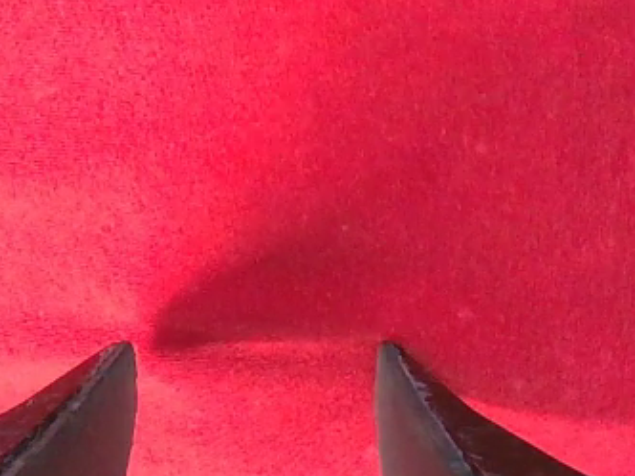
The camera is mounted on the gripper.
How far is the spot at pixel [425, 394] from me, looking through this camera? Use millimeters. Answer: 112 mm
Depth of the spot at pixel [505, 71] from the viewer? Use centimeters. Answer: 11.9 cm
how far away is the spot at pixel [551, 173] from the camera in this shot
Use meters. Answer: 0.126 m
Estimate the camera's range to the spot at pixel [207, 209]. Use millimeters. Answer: 135 mm
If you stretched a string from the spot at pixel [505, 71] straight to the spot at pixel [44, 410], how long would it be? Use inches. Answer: 3.4 in
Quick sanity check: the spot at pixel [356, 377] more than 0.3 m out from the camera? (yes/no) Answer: no
